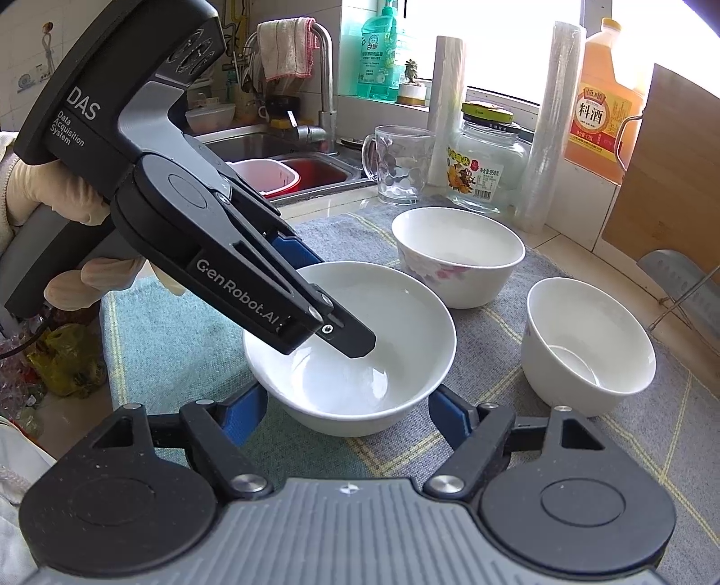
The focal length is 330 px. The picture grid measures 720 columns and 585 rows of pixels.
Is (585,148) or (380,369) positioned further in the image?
(585,148)

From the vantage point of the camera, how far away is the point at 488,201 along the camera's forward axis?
1.350 ft

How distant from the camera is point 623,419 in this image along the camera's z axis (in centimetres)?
18.1

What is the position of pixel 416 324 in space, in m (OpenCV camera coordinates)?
(0.037, 0.008, 0.182)

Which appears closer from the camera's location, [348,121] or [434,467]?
[434,467]

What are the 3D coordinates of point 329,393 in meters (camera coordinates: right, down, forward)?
(-0.010, 0.046, 0.176)

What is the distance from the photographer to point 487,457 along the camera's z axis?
6.5 centimetres

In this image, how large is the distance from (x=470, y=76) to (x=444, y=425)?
2.409 feet

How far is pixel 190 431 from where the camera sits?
3.04 inches

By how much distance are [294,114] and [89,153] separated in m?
0.90

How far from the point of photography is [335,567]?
0.04m

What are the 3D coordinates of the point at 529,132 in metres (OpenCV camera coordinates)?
(0.269, -0.262, 0.395)

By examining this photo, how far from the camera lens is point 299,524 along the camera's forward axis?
4.3 cm

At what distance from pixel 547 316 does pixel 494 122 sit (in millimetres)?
278

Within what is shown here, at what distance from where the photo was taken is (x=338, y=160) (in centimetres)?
58.9

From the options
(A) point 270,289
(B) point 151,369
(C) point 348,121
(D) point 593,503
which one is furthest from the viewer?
(C) point 348,121

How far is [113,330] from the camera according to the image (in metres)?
0.23

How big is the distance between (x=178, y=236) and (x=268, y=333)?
0.146ft

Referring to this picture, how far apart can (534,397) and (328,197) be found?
13.94 inches

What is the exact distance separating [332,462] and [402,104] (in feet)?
2.26

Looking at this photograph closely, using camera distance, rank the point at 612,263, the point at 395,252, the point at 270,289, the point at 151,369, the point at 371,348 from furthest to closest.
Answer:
1. the point at 612,263
2. the point at 395,252
3. the point at 151,369
4. the point at 371,348
5. the point at 270,289

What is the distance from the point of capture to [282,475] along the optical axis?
161 millimetres

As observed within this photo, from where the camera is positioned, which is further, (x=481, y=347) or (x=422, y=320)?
(x=481, y=347)
